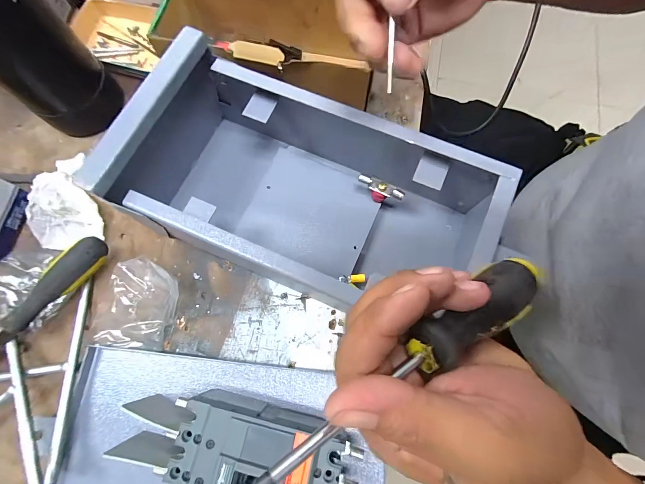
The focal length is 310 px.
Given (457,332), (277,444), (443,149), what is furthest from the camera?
(443,149)

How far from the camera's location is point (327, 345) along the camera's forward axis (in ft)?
1.01

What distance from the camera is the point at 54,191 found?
32.9 cm

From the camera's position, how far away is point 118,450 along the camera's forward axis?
9.82 inches

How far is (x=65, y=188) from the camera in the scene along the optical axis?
33.2 centimetres

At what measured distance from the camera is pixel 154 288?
0.924ft

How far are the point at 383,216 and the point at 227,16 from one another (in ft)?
1.00

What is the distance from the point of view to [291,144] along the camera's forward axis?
1.189ft

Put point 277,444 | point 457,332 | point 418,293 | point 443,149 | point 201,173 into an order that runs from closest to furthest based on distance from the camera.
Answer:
point 418,293 < point 457,332 < point 277,444 < point 443,149 < point 201,173

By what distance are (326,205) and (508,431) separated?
249mm

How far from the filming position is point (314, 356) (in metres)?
0.30

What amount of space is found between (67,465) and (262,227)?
0.28 m

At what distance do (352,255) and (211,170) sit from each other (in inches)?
7.53

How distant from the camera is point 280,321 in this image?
31.6 cm

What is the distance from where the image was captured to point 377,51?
0.18 metres

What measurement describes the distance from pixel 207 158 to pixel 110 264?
0.16m

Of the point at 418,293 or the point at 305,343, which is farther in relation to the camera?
the point at 305,343

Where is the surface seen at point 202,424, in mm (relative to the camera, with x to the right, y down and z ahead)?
(-92, 139, 238)

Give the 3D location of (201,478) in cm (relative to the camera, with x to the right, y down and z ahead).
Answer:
(-8.7, 17.2, 22.7)

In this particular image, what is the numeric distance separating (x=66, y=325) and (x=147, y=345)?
3.44 inches

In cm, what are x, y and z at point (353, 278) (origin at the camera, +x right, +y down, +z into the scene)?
(3.1, 3.5, 30.5)

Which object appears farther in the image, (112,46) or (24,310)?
(112,46)

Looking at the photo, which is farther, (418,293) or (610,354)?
(610,354)
